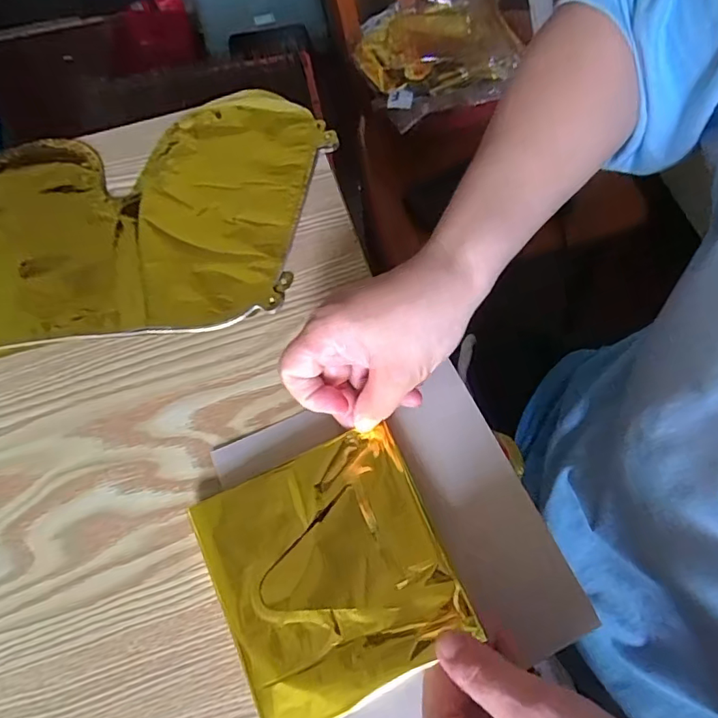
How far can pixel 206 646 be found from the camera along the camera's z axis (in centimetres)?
28.5

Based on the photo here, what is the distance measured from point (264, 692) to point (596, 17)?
1.317ft

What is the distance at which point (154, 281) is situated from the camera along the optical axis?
15.60 inches

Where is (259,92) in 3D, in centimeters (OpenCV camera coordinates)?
(-8.3, -22.9, 47.5)

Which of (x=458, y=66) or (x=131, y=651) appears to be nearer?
(x=131, y=651)

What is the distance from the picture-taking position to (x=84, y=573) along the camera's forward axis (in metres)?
0.314

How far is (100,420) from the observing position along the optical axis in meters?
0.356

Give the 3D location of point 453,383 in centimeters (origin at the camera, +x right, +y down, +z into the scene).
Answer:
(6.1, 1.7, 31.8)

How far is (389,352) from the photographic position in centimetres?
26.8

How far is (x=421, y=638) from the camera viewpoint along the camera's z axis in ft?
0.783

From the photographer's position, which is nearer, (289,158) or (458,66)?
(289,158)

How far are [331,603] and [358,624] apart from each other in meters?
0.018

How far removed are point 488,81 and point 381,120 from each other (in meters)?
0.202

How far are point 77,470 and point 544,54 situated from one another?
1.248 ft

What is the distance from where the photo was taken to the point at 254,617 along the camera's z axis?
0.882 ft

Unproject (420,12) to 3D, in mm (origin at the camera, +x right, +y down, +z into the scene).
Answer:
(111, -579, 895)

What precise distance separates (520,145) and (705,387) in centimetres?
16.6

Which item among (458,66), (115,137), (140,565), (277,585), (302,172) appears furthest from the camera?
(458,66)

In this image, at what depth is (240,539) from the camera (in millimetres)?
293

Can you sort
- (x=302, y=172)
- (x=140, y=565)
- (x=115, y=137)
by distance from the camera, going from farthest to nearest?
1. (x=115, y=137)
2. (x=302, y=172)
3. (x=140, y=565)

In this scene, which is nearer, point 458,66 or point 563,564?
point 563,564

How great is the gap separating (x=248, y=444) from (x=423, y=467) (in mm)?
112

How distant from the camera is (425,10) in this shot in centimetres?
89.4
